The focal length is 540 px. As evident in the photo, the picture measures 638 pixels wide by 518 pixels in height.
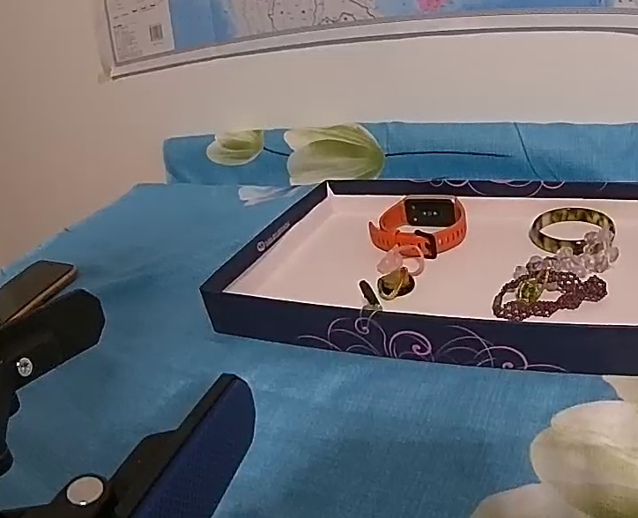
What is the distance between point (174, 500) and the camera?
0.081 m

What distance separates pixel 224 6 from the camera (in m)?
0.595

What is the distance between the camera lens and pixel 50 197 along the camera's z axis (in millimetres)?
974

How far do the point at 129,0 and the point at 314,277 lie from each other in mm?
533

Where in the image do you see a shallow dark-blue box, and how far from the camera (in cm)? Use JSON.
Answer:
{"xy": [450, 341], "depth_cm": 26.5}

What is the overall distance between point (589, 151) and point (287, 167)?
0.331m

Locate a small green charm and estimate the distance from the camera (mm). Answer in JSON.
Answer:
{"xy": [392, 287], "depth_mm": 345}

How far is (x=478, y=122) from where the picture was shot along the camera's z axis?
50.9cm

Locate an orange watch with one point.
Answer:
(417,225)

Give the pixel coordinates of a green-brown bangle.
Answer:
(574, 230)

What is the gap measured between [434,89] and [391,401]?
0.360 m

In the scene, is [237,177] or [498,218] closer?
[498,218]

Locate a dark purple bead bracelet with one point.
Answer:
[549,296]

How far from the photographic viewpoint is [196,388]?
11.90 inches

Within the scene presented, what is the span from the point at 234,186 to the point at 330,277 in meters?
0.263

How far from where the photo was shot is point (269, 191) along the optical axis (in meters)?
0.567

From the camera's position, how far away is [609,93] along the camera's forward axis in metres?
0.431

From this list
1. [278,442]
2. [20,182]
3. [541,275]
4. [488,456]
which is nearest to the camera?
[488,456]

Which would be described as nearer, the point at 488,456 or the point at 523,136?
the point at 488,456

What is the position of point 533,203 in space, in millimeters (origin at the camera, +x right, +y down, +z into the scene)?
(165, -43, 392)

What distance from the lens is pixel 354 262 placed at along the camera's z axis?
0.392 metres

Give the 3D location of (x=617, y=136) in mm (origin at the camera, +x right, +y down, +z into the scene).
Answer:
(268, -112, 429)
